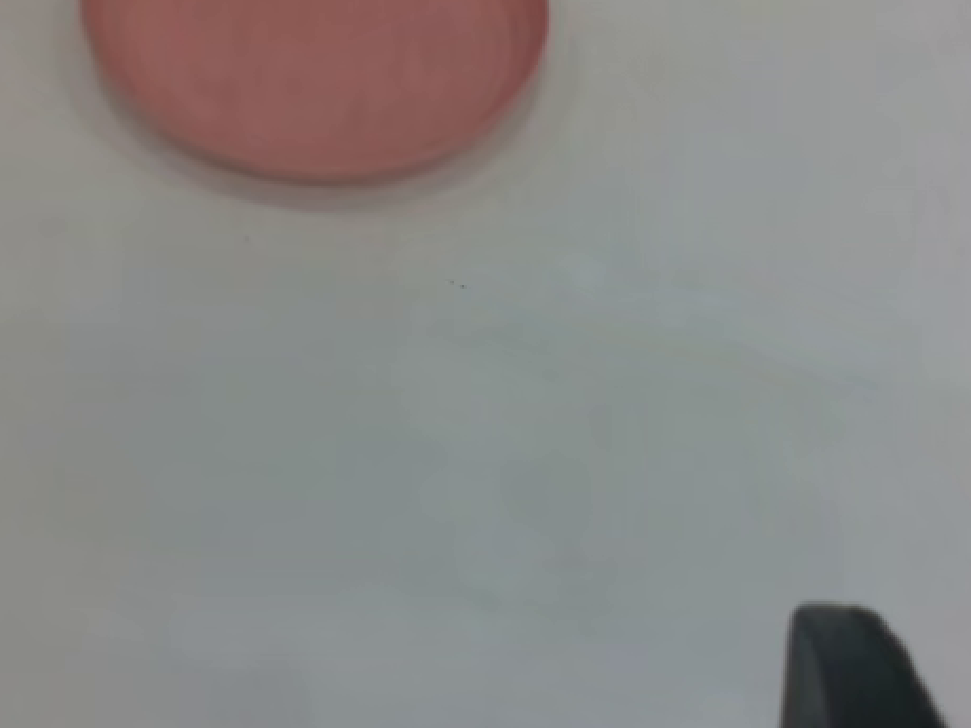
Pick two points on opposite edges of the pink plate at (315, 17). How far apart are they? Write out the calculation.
Real size ≈ 20.2 cm
Edges: (85, 23), (547, 23)
Apparent size = 547 − 85 = 462 px
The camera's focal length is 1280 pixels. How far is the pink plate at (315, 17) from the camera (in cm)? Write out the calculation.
Distance = focal length × real size / apparent size = 1280 × 20.2 / 462 = 56.0 cm
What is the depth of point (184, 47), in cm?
56.2
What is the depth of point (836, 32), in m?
0.609
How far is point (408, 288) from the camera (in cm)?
51.5
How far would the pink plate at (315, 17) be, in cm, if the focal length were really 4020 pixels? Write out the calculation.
Distance = focal length × real size / apparent size = 4020 × 20.2 / 462 = 175.8 cm
